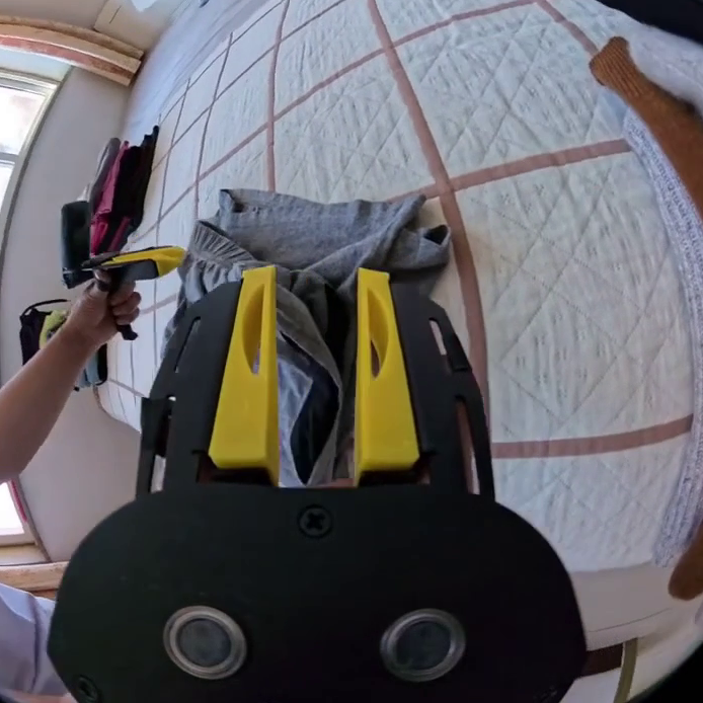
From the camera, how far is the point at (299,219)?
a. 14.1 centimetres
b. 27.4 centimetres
b

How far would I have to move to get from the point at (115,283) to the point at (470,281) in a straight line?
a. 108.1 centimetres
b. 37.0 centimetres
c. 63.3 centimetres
b

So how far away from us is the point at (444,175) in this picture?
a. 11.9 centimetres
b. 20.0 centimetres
b

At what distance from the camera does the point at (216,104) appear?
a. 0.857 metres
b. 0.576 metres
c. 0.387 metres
c

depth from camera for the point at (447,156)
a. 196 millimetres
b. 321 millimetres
a

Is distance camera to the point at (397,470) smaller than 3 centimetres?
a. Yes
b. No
b

